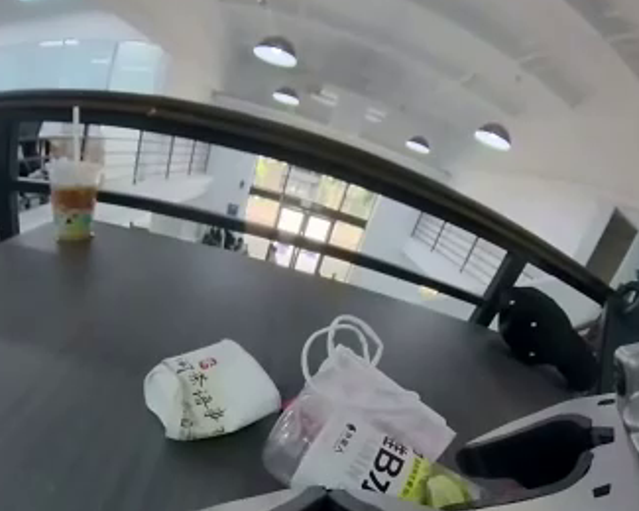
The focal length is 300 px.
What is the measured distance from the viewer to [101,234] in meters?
0.507

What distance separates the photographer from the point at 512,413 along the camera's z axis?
0.348m

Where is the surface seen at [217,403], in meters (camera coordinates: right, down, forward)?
(-0.076, 0.104, 0.191)

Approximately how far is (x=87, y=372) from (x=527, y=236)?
3.217 feet

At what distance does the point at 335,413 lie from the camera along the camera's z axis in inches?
6.53

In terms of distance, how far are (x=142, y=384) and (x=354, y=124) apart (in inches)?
297.14

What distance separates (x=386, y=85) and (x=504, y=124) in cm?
254.8

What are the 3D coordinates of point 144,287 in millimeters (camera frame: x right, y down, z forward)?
(-238, 33, 377)

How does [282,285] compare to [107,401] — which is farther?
[282,285]

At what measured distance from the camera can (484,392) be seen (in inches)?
15.38

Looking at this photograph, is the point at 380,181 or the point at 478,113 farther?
the point at 478,113

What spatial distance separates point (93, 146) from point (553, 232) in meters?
6.529

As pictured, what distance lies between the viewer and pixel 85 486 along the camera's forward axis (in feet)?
0.389

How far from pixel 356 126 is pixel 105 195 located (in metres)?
7.078

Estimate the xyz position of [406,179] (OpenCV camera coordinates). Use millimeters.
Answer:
(198, -181, 703)

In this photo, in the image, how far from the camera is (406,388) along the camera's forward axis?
0.337 metres

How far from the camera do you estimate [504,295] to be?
625 millimetres

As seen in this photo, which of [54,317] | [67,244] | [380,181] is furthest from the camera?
[380,181]

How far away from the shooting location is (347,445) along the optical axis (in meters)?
0.148

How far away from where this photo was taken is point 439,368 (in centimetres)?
42.0

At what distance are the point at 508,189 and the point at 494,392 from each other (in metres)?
6.189

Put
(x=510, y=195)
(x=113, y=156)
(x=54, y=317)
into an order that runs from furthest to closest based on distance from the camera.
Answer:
(x=510, y=195) > (x=113, y=156) > (x=54, y=317)

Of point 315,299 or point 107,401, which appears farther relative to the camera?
point 315,299
